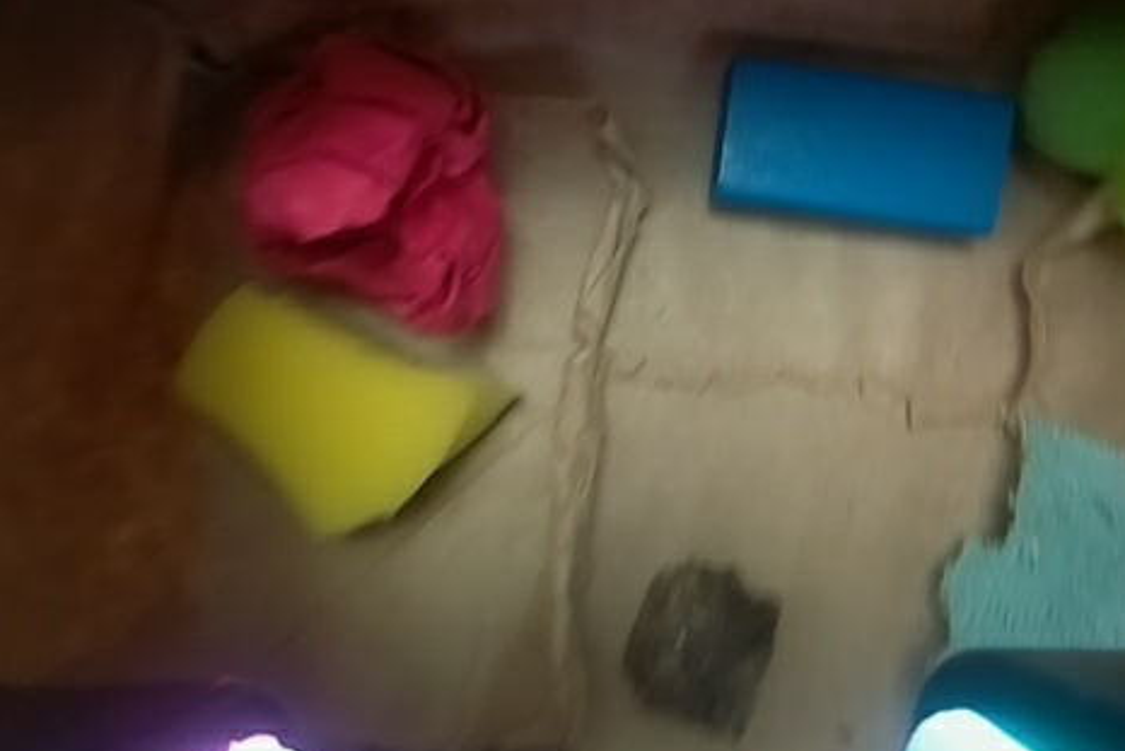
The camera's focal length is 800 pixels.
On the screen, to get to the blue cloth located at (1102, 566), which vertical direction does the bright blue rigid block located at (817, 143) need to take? down
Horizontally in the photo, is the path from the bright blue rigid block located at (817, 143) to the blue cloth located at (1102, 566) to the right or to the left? right
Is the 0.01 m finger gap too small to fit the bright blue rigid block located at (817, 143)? yes
